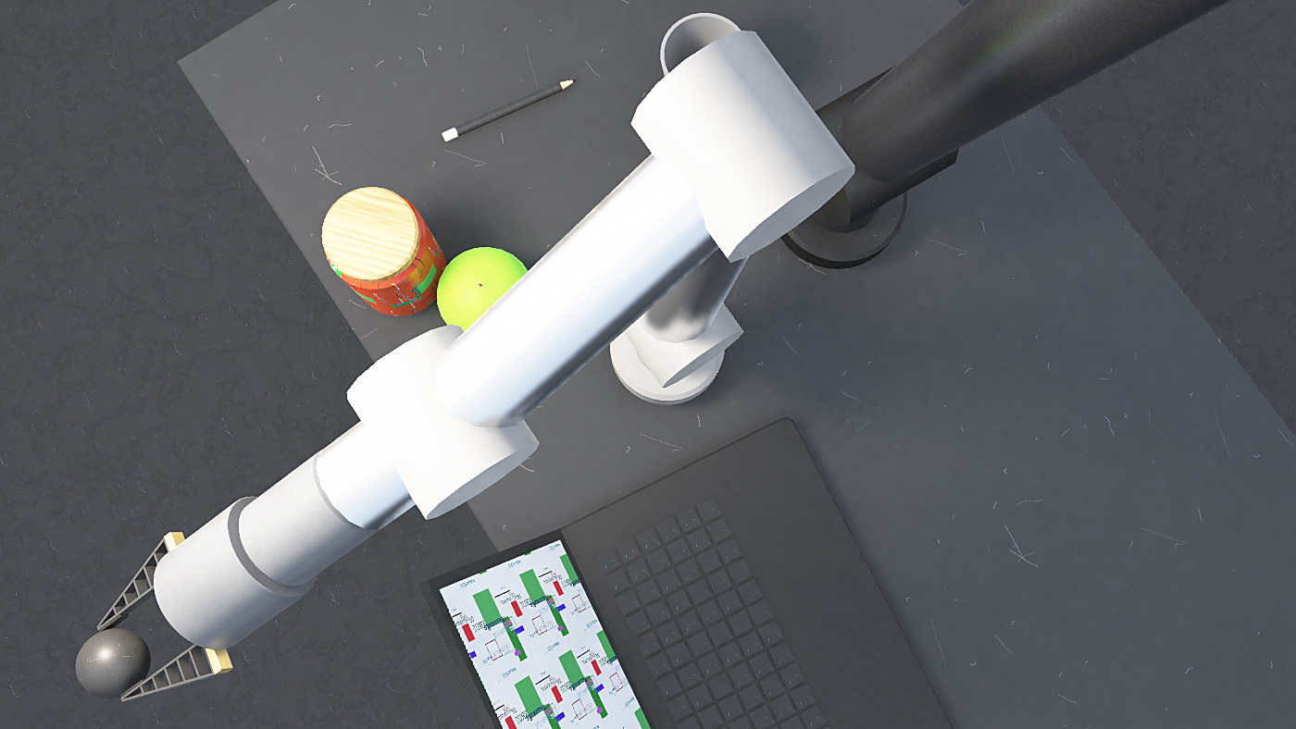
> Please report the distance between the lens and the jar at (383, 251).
~89.7 cm
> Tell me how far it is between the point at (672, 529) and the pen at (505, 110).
~40.0 cm
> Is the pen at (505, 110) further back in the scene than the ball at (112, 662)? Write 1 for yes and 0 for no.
1
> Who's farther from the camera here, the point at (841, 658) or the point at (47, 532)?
the point at (47, 532)
